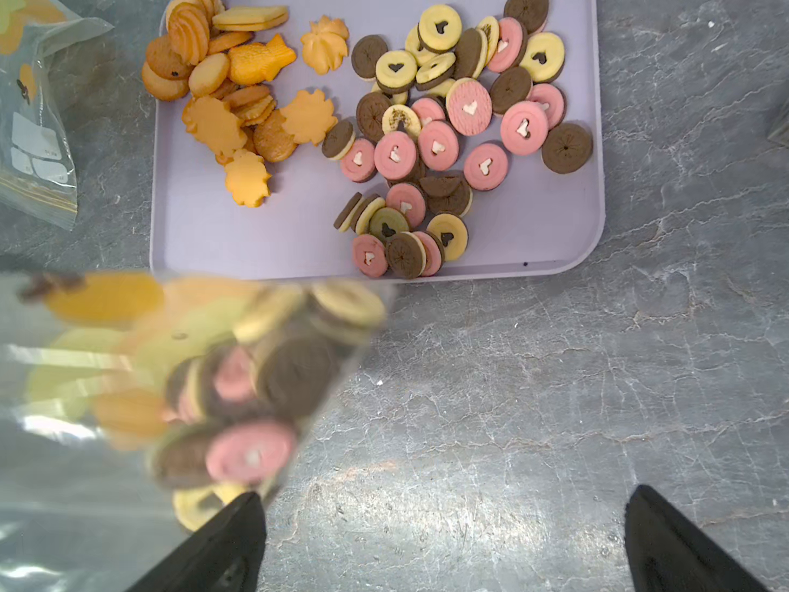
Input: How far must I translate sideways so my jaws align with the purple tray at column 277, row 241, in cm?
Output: 14.0 left
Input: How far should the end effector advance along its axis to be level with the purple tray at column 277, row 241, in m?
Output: 0.238
